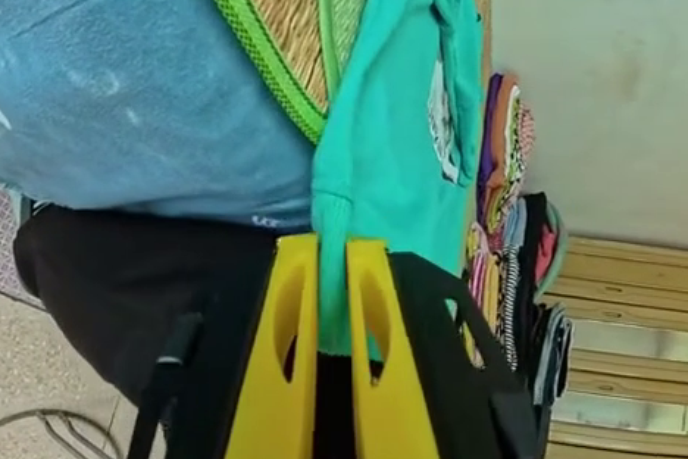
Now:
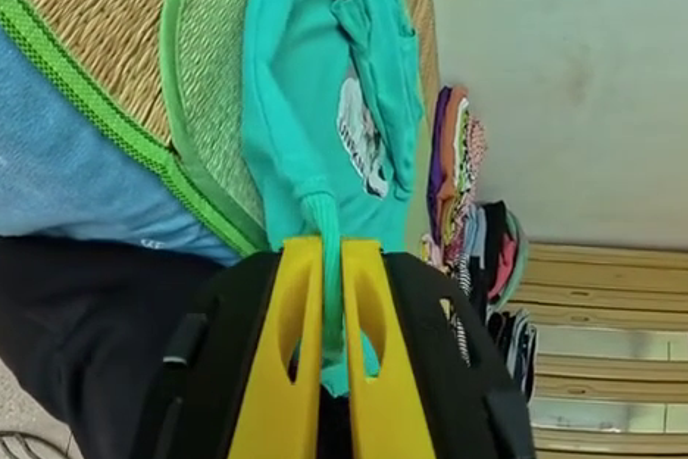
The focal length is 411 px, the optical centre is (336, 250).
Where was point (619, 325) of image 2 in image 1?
[648, 324]
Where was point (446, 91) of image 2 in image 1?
[497, 78]
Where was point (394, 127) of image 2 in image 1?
[468, 112]
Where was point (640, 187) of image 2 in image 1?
[681, 186]
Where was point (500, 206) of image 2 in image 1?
[541, 198]
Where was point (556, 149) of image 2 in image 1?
[602, 142]
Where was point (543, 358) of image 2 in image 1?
[576, 352]
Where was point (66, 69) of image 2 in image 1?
[246, 13]
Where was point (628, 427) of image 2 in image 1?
[648, 427]
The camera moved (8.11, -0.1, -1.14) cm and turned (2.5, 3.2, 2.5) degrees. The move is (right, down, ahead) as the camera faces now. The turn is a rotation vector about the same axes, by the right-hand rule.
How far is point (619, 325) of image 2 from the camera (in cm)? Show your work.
Match in image 1: (648, 324)
Lens distortion: too large to triangulate
Depth by eye ≈ 199.8 cm
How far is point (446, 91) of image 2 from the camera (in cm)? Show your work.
Match in image 1: (497, 78)
Lens distortion: too large to triangulate
Depth by eye ≈ 150.4 cm
